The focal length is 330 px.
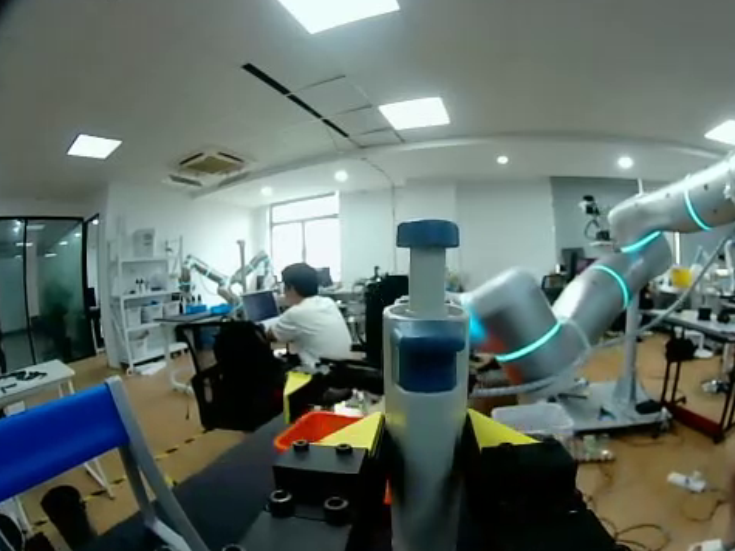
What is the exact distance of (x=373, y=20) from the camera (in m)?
1.586

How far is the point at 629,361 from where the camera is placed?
5.505ft

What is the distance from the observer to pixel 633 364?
166.2cm

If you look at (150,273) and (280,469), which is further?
(150,273)

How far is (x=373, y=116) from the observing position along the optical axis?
10.063 ft

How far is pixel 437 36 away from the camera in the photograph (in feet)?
5.669

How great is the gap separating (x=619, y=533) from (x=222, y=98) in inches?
149.26

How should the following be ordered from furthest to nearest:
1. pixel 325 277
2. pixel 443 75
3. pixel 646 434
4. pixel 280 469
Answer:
pixel 325 277 > pixel 443 75 > pixel 646 434 > pixel 280 469

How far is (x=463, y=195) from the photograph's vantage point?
5132mm

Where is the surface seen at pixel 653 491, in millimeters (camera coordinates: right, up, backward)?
(1338, -1063, -862)

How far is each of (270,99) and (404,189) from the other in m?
3.298

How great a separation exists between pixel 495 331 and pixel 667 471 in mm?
1784

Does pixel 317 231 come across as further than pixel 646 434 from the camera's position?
Yes

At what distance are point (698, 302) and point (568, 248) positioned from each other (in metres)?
2.345

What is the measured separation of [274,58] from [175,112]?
1.150 m

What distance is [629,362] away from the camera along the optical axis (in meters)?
1.678

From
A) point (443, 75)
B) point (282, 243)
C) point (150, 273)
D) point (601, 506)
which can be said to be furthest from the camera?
point (282, 243)

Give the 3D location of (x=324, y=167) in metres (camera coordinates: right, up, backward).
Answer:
(-0.633, 1.484, -4.379)

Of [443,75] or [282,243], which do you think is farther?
[282,243]

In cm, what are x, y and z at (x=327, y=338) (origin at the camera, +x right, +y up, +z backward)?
(-24.3, -36.7, -191.4)

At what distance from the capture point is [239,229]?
19.845 ft

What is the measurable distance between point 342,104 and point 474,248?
3.266 m

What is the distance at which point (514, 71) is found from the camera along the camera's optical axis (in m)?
2.055
